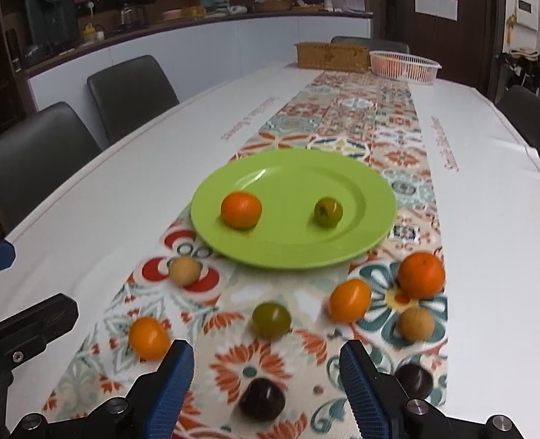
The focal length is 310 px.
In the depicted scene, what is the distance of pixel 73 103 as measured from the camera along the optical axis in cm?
90.2

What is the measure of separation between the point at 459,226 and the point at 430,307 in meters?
0.133

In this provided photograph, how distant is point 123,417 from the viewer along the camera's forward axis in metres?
0.062

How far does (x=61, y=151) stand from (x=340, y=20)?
1.761 m

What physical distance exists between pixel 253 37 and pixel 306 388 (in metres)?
2.211

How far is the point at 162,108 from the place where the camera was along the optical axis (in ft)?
3.882

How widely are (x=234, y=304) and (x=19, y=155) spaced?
85.4 centimetres

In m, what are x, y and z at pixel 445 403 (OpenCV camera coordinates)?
(0.124, 0.121, 0.160)

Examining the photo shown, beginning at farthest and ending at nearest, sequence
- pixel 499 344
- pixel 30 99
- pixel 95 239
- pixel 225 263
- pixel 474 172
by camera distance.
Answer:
1. pixel 30 99
2. pixel 474 172
3. pixel 95 239
4. pixel 225 263
5. pixel 499 344

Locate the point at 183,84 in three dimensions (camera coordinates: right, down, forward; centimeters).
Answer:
(-44.4, -72.3, 148.0)

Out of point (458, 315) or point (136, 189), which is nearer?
point (458, 315)

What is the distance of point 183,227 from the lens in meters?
0.335

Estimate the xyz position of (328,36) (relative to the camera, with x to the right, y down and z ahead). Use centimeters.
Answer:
(37.5, -121.2, 175.5)

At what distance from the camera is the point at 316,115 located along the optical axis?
0.597 meters

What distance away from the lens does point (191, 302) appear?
0.250 meters

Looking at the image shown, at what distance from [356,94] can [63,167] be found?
0.855m

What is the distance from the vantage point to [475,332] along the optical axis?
201 mm

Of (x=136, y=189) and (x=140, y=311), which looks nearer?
(x=140, y=311)

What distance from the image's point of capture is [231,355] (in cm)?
20.8

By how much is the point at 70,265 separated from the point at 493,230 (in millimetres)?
498

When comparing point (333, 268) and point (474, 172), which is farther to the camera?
point (474, 172)

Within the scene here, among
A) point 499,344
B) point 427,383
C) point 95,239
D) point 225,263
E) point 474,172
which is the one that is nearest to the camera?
point 427,383

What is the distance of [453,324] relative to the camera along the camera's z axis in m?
0.211
